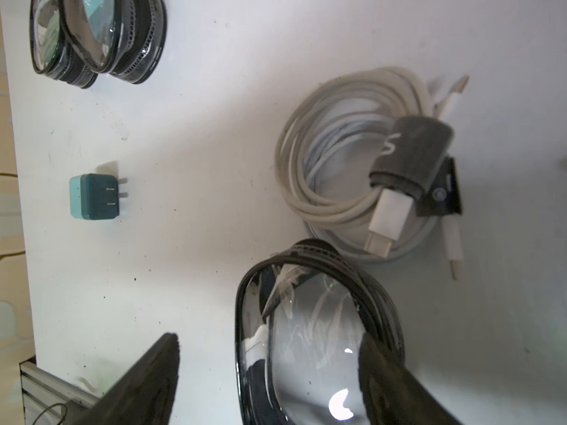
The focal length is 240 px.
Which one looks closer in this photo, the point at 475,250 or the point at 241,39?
the point at 475,250

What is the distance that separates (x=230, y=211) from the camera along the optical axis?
15.9 centimetres

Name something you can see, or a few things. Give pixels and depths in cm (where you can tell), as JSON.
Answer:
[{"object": "pouch", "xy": [316, 350]}, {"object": "coiled cable", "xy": [292, 173]}, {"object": "plug adapter", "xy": [95, 197], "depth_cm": 21.0}]

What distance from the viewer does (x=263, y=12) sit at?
5.54 inches

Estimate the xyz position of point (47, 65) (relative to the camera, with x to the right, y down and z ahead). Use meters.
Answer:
(-0.229, -0.134, 0.215)

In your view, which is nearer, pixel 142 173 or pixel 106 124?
pixel 142 173

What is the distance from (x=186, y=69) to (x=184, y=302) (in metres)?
0.169

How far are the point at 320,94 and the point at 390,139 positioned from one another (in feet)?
0.167

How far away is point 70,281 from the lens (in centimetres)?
29.0

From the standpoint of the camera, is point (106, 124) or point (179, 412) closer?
point (179, 412)

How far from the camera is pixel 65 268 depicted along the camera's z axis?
29.6 centimetres

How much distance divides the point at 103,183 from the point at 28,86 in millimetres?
296

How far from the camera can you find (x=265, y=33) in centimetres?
14.0

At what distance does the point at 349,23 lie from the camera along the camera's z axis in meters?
0.119

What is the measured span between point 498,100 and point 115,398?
0.513 ft

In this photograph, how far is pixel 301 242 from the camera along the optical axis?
131 millimetres

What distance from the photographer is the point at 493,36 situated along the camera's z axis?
0.095 metres

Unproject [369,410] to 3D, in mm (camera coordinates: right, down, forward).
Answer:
(30, 66, 87)
